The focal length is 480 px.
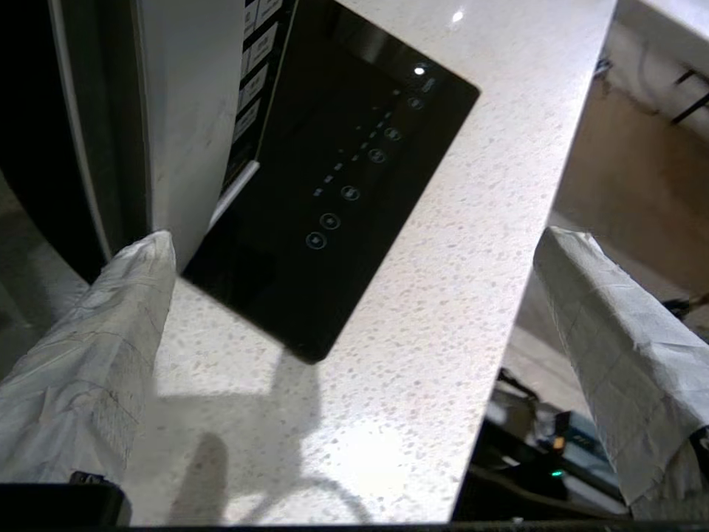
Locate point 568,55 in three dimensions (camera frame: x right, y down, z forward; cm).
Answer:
(22.2, -22.1, 52.2)

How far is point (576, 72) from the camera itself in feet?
1.670

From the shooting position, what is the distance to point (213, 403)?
0.247 meters

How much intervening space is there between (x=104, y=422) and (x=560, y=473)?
99.2 centimetres

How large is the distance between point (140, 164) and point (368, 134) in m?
0.268

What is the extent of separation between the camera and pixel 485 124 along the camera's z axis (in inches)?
16.68

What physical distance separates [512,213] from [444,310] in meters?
0.112

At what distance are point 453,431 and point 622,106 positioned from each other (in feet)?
6.791

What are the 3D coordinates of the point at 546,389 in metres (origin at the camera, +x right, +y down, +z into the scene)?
(0.490, 0.320, 1.273)

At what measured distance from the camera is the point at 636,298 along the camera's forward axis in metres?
0.100

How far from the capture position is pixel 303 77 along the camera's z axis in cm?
37.2

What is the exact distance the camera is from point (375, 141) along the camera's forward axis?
14.30 inches

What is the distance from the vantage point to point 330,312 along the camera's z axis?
28.8 centimetres

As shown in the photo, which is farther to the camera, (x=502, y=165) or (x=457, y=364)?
(x=502, y=165)

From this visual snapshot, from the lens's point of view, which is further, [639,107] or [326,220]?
[639,107]

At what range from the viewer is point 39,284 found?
0.242 meters

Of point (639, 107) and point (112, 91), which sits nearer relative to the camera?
point (112, 91)

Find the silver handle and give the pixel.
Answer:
[186,111]
